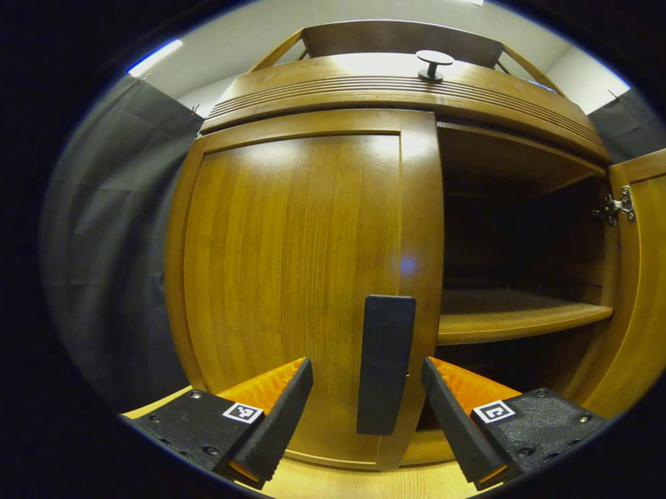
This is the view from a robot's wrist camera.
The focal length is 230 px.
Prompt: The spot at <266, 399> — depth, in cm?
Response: The spot at <266, 399> sits about 8.5cm away.

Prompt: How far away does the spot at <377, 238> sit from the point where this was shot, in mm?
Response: It's 160mm away.

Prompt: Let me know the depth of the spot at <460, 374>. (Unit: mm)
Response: Somewhere near 96mm.

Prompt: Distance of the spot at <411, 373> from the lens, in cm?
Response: 14.5cm.

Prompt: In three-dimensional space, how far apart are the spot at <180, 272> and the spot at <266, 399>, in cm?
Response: Just about 17.3cm.

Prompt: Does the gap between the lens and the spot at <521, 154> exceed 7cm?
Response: yes

